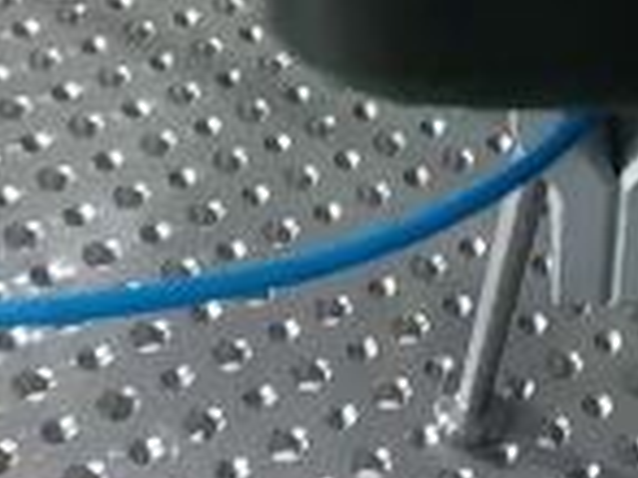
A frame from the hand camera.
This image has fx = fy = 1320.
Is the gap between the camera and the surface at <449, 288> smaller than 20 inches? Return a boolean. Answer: True
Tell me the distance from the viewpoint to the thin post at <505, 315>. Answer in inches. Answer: 11.1
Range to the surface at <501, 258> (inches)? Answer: 10.5
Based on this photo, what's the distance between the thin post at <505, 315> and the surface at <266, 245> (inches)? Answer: 3.4
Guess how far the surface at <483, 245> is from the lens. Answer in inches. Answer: 13.8
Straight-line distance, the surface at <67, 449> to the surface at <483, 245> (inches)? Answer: 4.6
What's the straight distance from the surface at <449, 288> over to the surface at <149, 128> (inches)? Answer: 3.8
